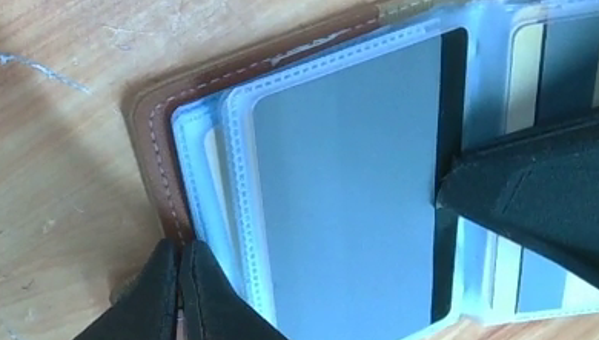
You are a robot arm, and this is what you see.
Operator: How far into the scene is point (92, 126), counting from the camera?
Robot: About 127 millimeters.
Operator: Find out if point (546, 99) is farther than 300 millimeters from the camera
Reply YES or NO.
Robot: NO.
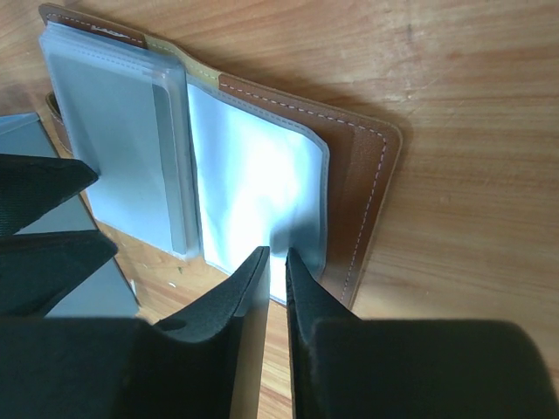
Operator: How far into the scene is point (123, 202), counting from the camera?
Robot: About 180 millimeters.
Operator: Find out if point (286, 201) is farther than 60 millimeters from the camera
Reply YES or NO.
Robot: YES.
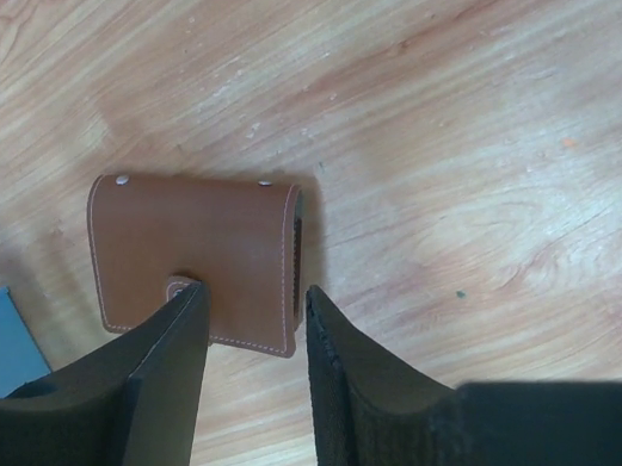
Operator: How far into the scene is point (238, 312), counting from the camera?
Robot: About 228 millimeters.
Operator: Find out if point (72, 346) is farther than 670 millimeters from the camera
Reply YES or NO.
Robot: NO.
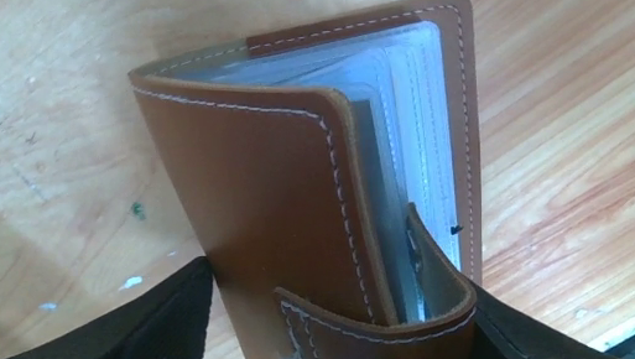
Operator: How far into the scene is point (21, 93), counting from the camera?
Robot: About 131 millimeters.
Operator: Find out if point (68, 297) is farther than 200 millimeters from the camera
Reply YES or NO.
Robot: NO.
